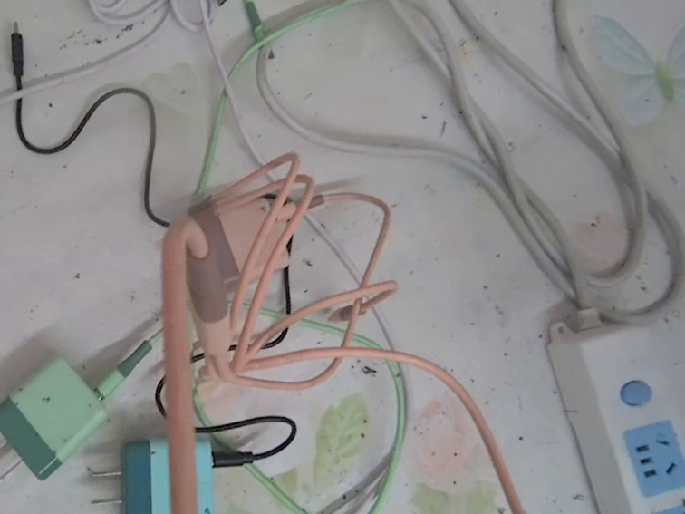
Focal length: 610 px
Of the spot at pixel (400, 298) and the spot at pixel (53, 429), the camera is closer to the spot at pixel (53, 429).
From where the picture was taken, the spot at pixel (28, 194) is about 32.0 centimeters away.
The z-distance from the camera to the spot at pixel (538, 104) is 47.0 centimeters.
